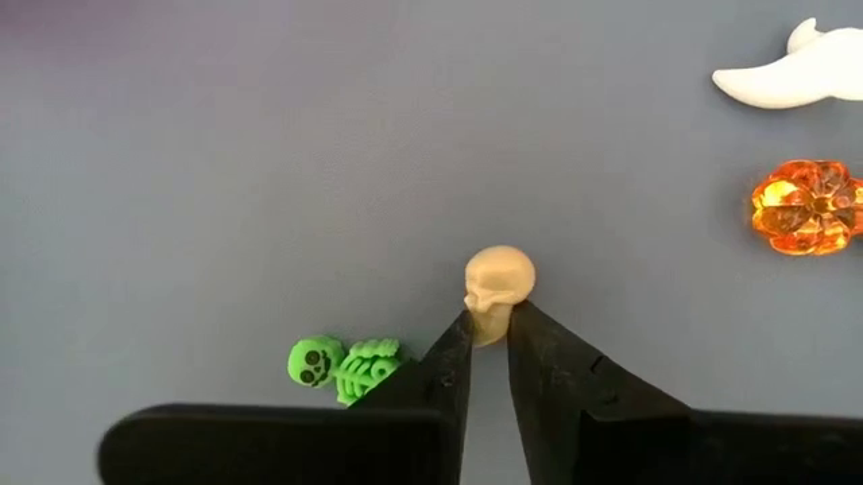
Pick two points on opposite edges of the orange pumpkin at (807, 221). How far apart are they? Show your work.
Physical size ≈ 2.3 cm
Edge pixels: (807, 160), (807, 255)
Size in pixels = 255 - 160 = 95 px
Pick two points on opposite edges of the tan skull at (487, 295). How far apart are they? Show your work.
Physical size ≈ 1.4 cm
Edge pixels: (465, 295), (527, 295)
Size in pixels = 527 - 465 = 62 px
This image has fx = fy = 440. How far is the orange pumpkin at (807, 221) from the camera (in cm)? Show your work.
Distance = focal length × physical size / size in pixels = 440 × 2.3 / 95 = 10.7 cm
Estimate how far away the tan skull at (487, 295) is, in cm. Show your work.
Distance = focal length × physical size / size in pixels = 440 × 1.4 / 62 = 9.9 cm
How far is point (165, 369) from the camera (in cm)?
11.5
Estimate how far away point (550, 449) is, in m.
0.072
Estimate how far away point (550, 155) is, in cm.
11.4
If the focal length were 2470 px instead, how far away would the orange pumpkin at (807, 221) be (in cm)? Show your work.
Distance = focal length × physical size / size in pixels = 2470 × 2.3 / 95 = 59.8 cm
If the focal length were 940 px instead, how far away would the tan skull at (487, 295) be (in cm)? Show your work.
Distance = focal length × physical size / size in pixels = 940 × 1.4 / 62 = 21.2 cm
